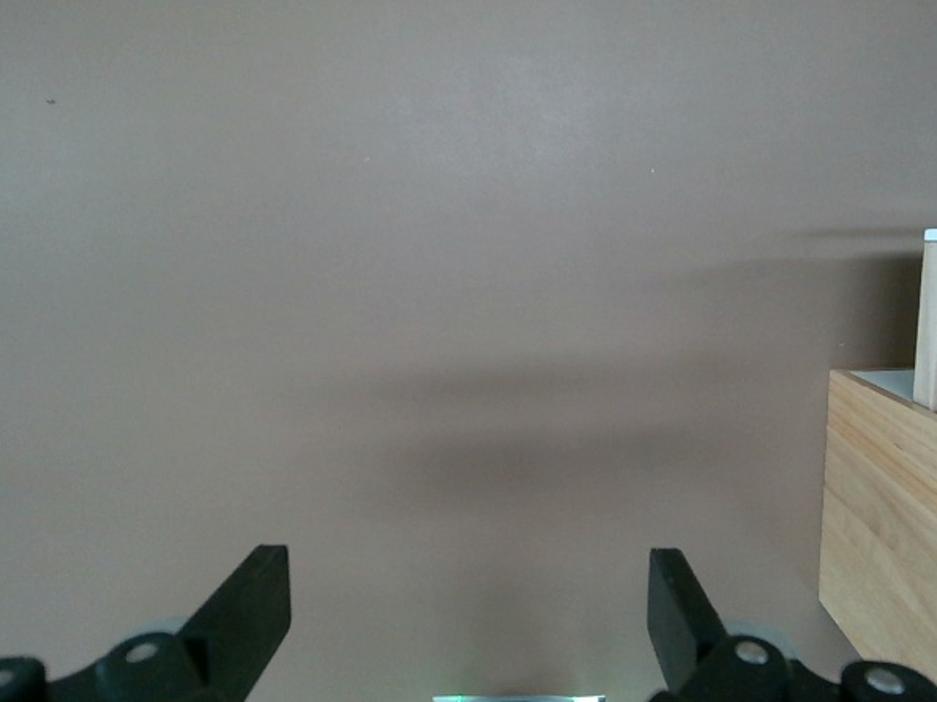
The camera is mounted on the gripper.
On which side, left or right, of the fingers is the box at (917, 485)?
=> right
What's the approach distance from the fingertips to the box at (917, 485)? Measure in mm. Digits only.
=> 294
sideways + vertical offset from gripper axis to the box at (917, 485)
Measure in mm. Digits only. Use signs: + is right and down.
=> [322, 83]
